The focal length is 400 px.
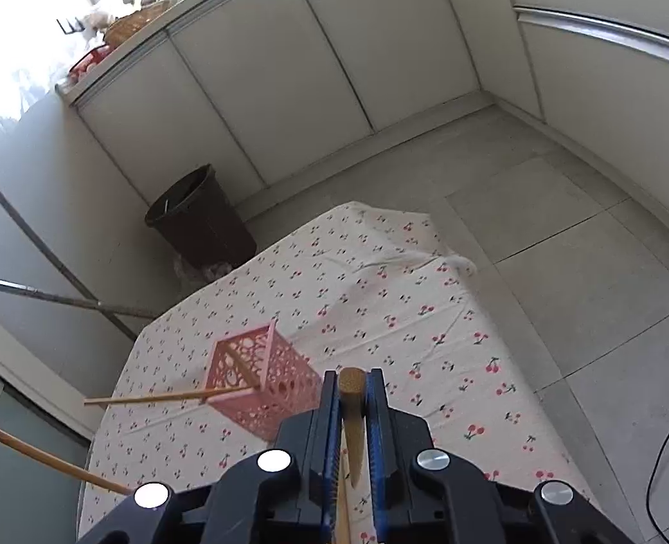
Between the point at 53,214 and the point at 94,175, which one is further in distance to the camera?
the point at 94,175

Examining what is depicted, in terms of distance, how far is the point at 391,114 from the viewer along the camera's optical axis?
122.4 cm

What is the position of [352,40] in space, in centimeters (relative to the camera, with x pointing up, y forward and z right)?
(70.0, 105.0, 4.6)

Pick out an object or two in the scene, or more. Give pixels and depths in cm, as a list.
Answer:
- pink lattice holder [263, 383]: 31.4 cm
- cherry-print tablecloth [412, 325]: 41.6 cm

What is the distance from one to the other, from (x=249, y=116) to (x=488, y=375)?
1094mm

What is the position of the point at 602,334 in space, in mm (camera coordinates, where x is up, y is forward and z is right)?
(-100, 541, 442)

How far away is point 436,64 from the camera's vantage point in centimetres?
112.0

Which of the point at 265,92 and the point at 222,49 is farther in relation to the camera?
the point at 265,92

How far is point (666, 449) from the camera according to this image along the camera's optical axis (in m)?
0.36

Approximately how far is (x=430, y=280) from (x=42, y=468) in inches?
25.74

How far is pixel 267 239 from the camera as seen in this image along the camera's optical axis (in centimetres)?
125.9

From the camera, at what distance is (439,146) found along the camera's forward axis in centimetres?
120.0

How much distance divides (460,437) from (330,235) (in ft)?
1.23

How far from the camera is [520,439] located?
0.903ft

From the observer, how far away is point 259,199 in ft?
4.45

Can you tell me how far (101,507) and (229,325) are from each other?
0.34 meters

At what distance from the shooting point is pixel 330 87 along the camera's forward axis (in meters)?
1.14
